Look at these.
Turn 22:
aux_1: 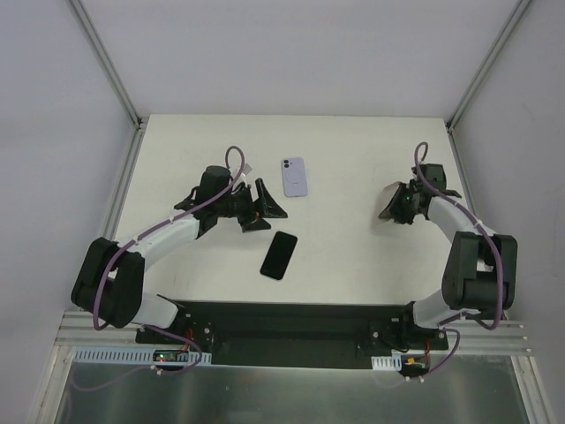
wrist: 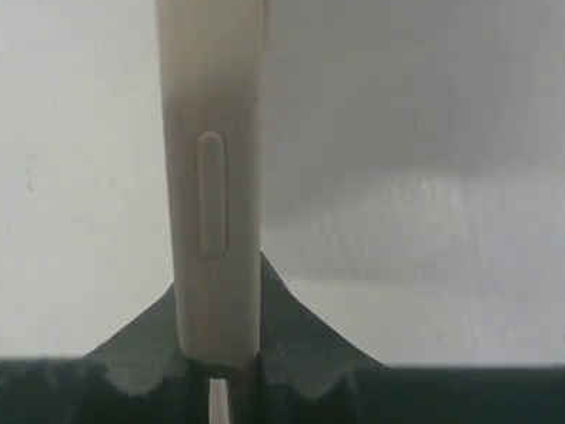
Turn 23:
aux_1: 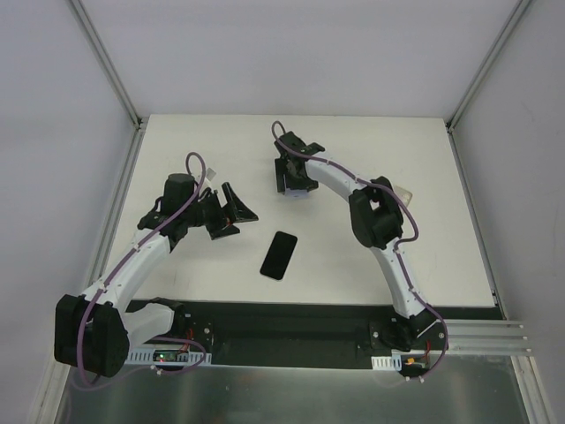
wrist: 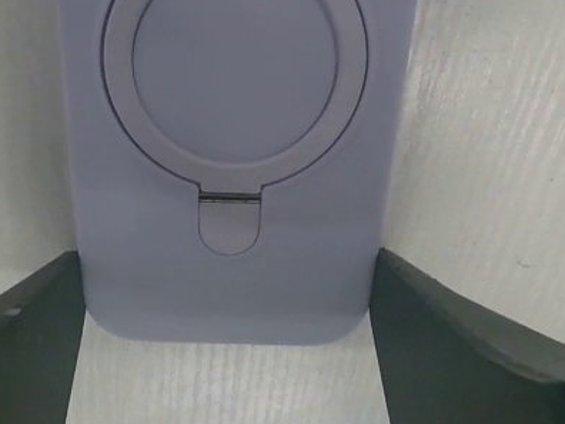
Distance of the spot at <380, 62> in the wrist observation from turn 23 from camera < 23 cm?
yes
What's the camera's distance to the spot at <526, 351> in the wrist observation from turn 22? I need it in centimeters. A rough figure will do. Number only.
19
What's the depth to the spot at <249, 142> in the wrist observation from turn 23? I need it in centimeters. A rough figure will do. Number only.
12
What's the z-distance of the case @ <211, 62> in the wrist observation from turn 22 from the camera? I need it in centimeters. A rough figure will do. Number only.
6
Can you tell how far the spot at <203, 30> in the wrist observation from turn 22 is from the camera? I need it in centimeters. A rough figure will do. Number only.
6
